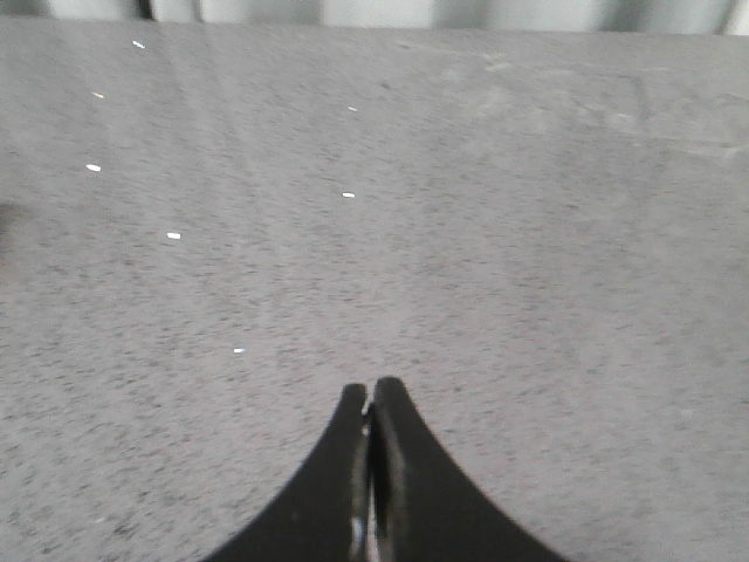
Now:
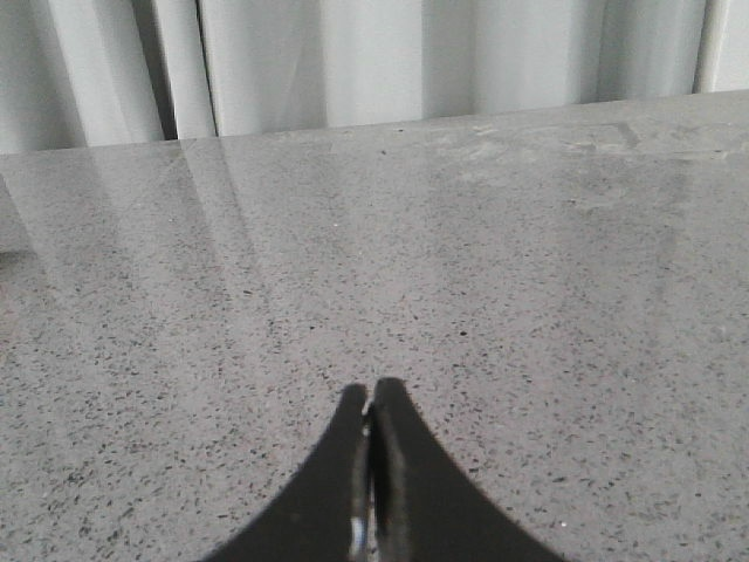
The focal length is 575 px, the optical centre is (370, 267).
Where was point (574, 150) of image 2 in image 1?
[584, 118]
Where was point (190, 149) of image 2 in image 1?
[173, 43]
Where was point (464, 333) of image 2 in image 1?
[456, 389]
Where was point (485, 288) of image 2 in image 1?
[478, 329]
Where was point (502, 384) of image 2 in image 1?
[485, 461]
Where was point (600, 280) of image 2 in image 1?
[584, 331]
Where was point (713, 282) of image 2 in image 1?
[681, 349]
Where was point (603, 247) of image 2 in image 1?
[592, 284]
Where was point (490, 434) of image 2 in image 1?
hidden
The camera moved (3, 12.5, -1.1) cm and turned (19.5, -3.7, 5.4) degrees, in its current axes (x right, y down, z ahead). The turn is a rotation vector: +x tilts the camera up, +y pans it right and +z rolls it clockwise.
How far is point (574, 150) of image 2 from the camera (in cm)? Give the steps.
Match in image 1: (584, 118)
Lens distortion: small
Without the rotation = (584, 118) rotated by (-19.5, 3.7, -5.4) degrees = (613, 295)
Shift in y = 295 - 150 = 145 px
Pixels from centre = 295 - 267 = 28 px
Depth = (focal length * move down - pixels from centre * move ahead) / shift = (575 * 12.5 - 28 * (-1.1)) / 145 = (7187.5 - (-30.8)) / 145 = 7218.3 / 145 = 49.8 cm
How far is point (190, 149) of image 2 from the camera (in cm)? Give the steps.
Match in image 1: (173, 43)
Lens distortion: small
Without the rotation = (173, 43) rotated by (-19.5, 3.7, -5.4) degrees = (215, 267)
Shift in y = 267 - 149 = 118 px
Pixels from centre = 267 - 267 = 0 px
Depth = (focal length * move down - pixels from centre * move ahead) / shift = (575 * 12.5 - 0 * (-1.1)) / 118 = (7187.5 - 0) / 118 = 7187.5 / 118 = 60.9 cm
